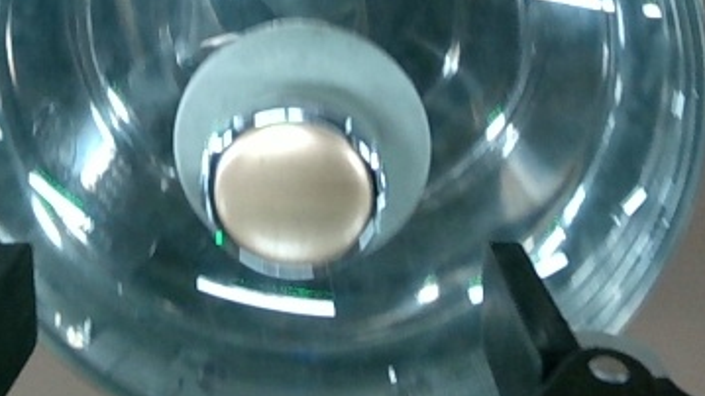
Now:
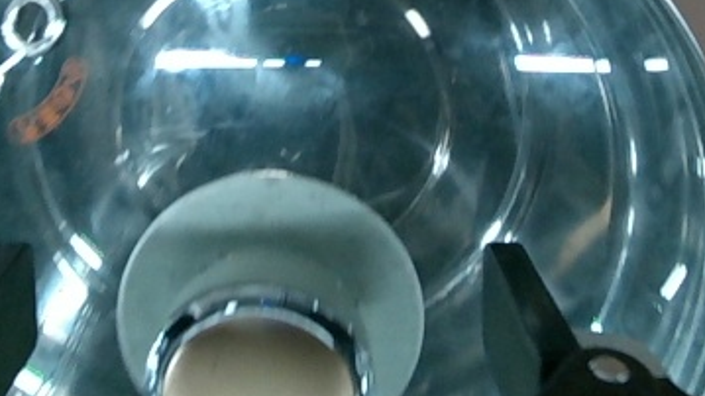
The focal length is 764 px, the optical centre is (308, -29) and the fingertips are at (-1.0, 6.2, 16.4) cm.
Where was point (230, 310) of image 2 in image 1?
[277, 118]
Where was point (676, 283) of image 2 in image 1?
[636, 203]
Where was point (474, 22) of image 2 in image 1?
out of view
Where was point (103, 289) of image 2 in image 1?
[131, 143]
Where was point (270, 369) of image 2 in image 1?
[305, 172]
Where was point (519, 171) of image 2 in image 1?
[520, 85]
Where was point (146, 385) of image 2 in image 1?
[200, 188]
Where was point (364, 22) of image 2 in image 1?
out of view
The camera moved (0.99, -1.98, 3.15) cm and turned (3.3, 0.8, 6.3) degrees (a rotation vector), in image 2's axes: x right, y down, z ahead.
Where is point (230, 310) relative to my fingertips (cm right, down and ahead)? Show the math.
Same point in image 1: (277, 118)
Lens distortion: small
Corrected for the turn = (277, 118) rotated by (-3.3, -0.8, -6.3) degrees = (285, 167)
Disparity in y = 167 − 310 = -143 px
Pixels from centre = 167 − (-29) = 196 px
Depth = (focal length × move down − pixels from centre × move ahead) / disparity = (764 × (-1.98) − 196 × 3.15) / (-143) = (-1512.72 − 617.4) / (-143) = -2130.12 / (-143) = 14.9 cm
Right of the camera = (x − centre x) × depth / focal length = (230 − 308) × 14.9 / 764 = -1.5 cm
Down from the camera = (y − centre y) × depth / focal length = (310 − (-29)) × 14.9 / 764 = 6.6 cm
Offset = (right, down, depth) − fingertips = (-1.5, 6.6, 14.9) − (-1.0, 6.2, 16.4) = (-0.5, 0.4, -1.5) cm
Is that point where the fingertips would close? yes
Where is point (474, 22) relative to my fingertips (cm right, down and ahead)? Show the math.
Same point in image 1: out of view, so can't triangulate
Depth by eye ≈ 27.8 cm
Right of the camera = (x − centre x) × depth / focal length = (474 − 308) × 27.8 / 764 = 6.0 cm
Down from the camera = (y − centre y) × depth / focal length = (22 − (-29)) × 27.8 / 764 = 1.9 cm
Offset = (right, down, depth) − fingertips = (6.0, 1.9, 27.8) − (-1.0, 6.2, 16.4) = (7.0, -4.3, 11.4) cm
Is that point where the fingertips would close? no
